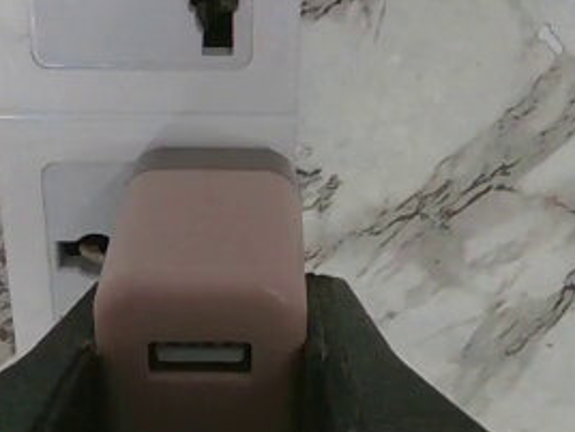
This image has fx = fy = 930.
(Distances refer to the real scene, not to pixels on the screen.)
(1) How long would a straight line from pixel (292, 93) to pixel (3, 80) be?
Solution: Just about 0.045 m.
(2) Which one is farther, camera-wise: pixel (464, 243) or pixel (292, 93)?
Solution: I'd go with pixel (464, 243).
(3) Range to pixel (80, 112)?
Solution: 0.145 m or so.
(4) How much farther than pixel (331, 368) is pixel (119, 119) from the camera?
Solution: Roughly 0.041 m.
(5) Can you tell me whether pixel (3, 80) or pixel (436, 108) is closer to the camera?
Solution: Pixel (3, 80), it seems.
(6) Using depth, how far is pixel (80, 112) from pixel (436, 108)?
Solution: Approximately 0.070 m.
